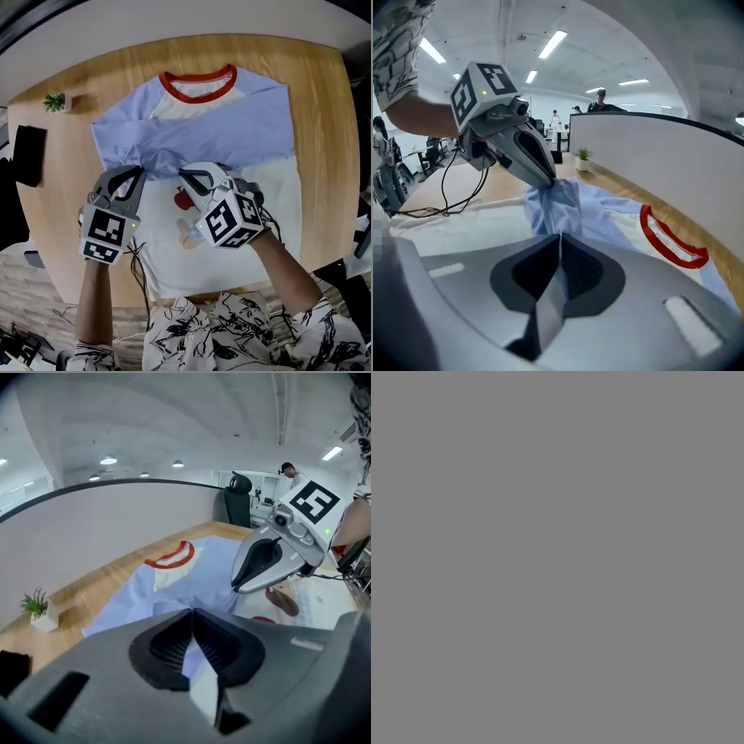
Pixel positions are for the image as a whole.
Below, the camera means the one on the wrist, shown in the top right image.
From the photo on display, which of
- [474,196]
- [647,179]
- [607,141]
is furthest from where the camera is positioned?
[607,141]

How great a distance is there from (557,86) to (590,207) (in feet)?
20.37

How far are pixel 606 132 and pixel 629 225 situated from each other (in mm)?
386

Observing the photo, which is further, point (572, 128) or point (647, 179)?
point (572, 128)

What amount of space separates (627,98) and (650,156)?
18.420 feet

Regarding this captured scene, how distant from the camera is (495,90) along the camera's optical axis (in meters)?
0.09

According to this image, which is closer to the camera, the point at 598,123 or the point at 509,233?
the point at 509,233

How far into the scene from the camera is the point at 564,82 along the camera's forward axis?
3.96 metres

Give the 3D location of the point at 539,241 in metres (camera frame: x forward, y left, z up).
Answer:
(0.092, 0.017, -0.050)

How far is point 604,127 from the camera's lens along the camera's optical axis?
16.24 inches

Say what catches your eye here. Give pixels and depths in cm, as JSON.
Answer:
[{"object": "bunched sleeve", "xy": [563, 205], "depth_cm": 14.4}]

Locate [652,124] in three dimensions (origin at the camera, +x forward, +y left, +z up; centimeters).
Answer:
(24.1, -28.5, 18.4)

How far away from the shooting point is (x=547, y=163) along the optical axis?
164mm

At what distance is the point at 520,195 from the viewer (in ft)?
0.91

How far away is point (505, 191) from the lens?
29.0cm

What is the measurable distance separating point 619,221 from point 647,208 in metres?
0.09

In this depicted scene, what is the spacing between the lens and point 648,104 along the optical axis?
9.327ft

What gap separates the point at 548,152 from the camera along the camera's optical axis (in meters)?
0.18
